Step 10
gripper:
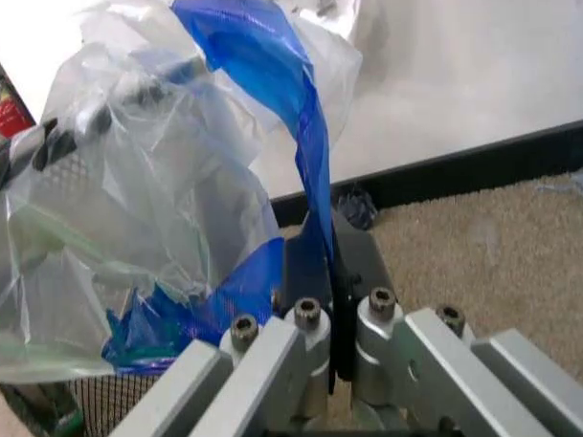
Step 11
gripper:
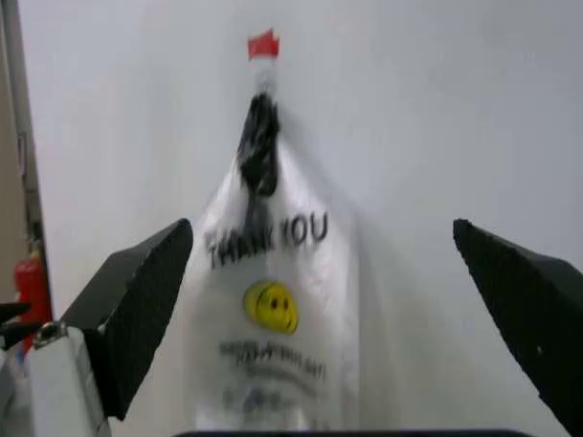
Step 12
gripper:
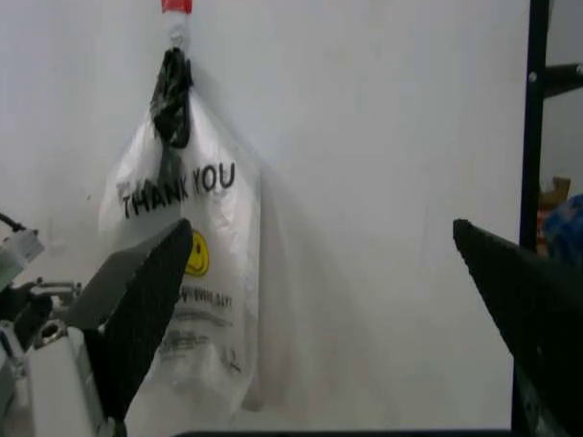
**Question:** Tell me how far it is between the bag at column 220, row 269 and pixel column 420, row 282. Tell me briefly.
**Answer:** roughly 30 cm

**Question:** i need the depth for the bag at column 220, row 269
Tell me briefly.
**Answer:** 46 cm, roughly.

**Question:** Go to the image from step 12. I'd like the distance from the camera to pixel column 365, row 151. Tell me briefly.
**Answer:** 46 cm from the camera.

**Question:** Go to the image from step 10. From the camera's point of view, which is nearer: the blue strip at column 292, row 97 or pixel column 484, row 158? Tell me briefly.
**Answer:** The blue strip at column 292, row 97 sits closer.

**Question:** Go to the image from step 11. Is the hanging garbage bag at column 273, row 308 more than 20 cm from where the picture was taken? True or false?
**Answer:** True

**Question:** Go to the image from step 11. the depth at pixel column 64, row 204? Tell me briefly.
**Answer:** I'd estimate 81 cm.

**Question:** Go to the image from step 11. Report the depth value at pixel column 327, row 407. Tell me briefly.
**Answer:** The depth is 38 cm.

